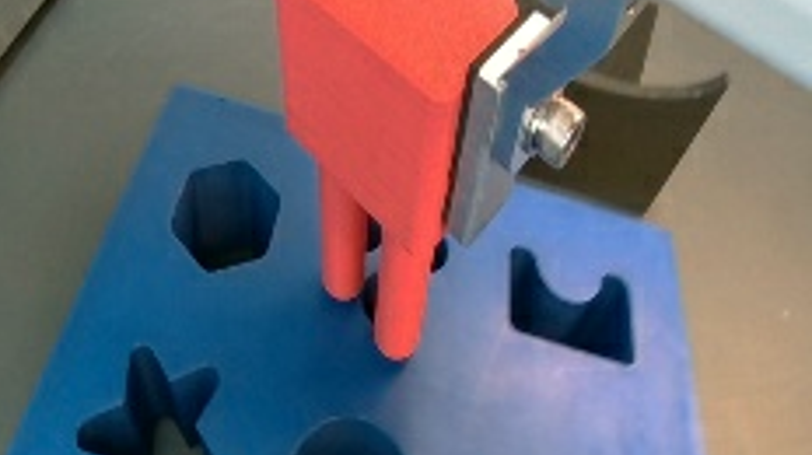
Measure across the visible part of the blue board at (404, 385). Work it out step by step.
True size ≈ 23.2 cm
Opposite edges: (40, 385), (691, 385)
Size in the image = 691 − 40 = 651 px
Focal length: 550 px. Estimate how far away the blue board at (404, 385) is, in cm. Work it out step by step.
Depth = focal length × true size ÷ size in the image = 550 × 23.2 ÷ 651 = 19.6 cm
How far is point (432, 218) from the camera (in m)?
0.130
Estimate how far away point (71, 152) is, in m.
0.285
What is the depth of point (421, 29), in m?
0.118
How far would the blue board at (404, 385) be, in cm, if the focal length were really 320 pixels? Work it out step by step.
Depth = focal length × true size ÷ size in the image = 320 × 23.2 ÷ 651 = 11.4 cm
